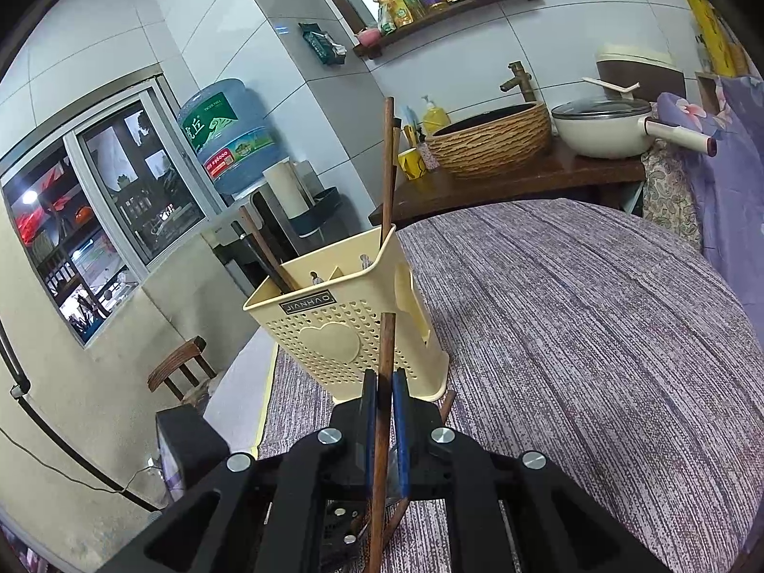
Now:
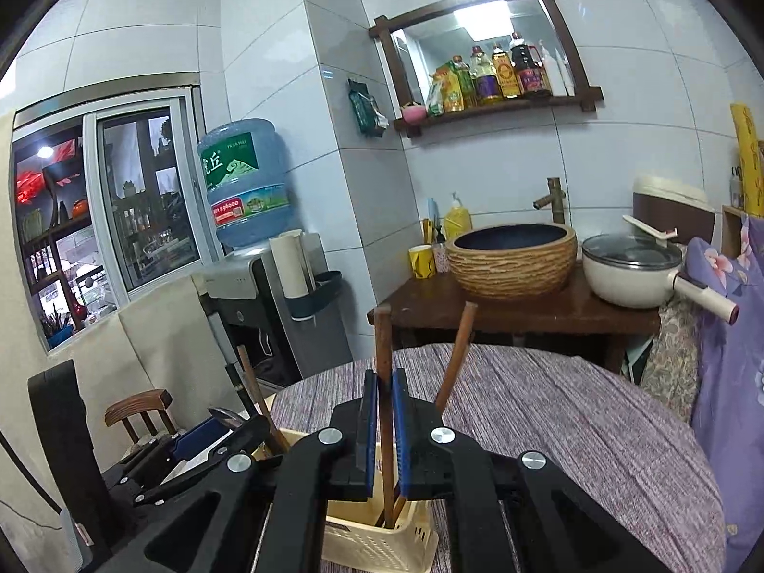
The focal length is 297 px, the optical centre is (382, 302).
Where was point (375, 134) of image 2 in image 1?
[337, 62]
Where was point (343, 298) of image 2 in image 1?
[343, 208]
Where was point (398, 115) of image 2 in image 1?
[355, 42]
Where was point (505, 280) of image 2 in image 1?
[484, 153]
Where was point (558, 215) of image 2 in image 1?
[528, 94]
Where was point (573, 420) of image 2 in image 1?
[563, 243]
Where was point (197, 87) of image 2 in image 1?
[161, 75]
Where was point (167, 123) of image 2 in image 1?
[142, 115]
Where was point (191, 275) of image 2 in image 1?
[200, 233]
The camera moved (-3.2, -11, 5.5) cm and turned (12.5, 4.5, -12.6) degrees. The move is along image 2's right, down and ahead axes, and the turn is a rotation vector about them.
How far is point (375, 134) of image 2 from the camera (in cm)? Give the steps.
In image 1: (337, 62)
Lens distortion: too large to triangulate
Depth by eye ≈ 83.1 cm
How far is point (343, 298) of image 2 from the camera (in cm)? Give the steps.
In image 1: (343, 208)
Lens distortion: small
Without the rotation = (343, 208) rotated by (-12.5, -4.5, 12.6) degrees = (335, 266)
Parallax in y = 266 - 298 = -32 px
Pixels from centre = 266 - 302 = -36 px
Depth = (focal length · move down - pixels from centre · move ahead) / parallax = (297 · (-11) - (-36) · 5.5) / (-32) = (-3267 - (-198)) / (-32) = -3069 / (-32) = 95.9 cm
